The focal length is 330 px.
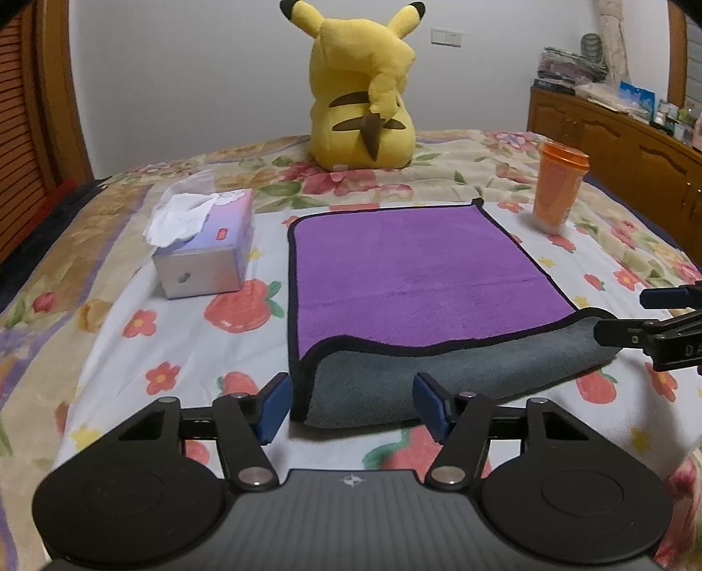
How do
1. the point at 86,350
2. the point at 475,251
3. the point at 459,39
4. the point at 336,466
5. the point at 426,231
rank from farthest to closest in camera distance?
1. the point at 459,39
2. the point at 426,231
3. the point at 475,251
4. the point at 86,350
5. the point at 336,466

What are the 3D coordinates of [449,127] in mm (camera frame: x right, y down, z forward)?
(533, -977, 1574)

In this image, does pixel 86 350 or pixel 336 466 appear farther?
pixel 86 350

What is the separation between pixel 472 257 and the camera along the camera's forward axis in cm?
36.1

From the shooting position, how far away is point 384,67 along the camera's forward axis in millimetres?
496

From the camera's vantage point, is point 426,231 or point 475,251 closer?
point 475,251

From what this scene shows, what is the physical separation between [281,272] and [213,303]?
8.0 centimetres

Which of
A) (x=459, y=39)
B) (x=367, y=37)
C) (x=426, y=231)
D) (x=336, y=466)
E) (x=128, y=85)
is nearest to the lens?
(x=336, y=466)

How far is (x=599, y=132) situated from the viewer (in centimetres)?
105.5

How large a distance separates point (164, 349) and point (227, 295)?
0.283 ft

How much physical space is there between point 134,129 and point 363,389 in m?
1.782

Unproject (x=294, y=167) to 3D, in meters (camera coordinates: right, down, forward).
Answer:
(-0.135, -0.306, 0.683)

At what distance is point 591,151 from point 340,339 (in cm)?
169.1

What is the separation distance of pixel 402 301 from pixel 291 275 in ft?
0.382

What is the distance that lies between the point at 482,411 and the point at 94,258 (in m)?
0.543

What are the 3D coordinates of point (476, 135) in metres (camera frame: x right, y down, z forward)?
(0.387, -0.533, 0.885)

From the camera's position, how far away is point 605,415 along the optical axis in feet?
0.646

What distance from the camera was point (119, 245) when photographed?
41.9cm

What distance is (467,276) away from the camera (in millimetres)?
330

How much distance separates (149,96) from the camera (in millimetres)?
1125

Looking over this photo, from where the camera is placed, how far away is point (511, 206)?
495 millimetres

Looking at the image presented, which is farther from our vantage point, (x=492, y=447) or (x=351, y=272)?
(x=351, y=272)

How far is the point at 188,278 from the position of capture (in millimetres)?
298
